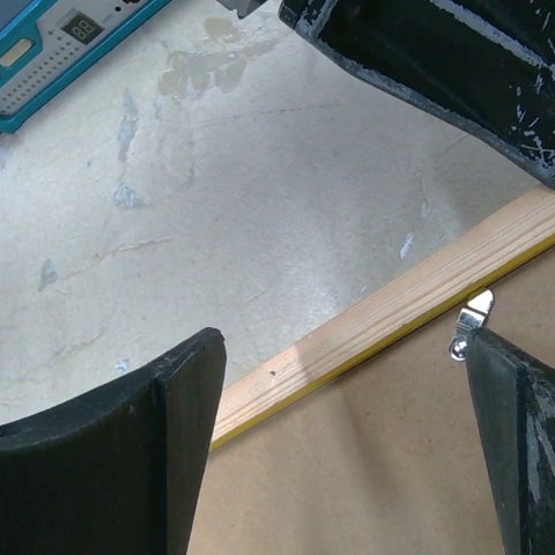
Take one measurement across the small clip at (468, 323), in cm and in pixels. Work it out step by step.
Real size ≈ 2.3 cm
Endpoints: (451, 357), (486, 291)
Size in pixels = √((486 − 451)² + (357 − 291)²) = 75 px
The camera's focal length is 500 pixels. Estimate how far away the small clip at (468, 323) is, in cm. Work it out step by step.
Distance from the camera = focal length × real size ÷ size in pixels = 500 × 2.3 ÷ 75 = 15.3 cm
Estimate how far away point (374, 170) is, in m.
0.192
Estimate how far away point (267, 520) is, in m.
0.179
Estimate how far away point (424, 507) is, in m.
0.154
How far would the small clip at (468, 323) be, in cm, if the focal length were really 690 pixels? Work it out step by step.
Distance from the camera = focal length × real size ÷ size in pixels = 690 × 2.3 ÷ 75 = 21.2 cm
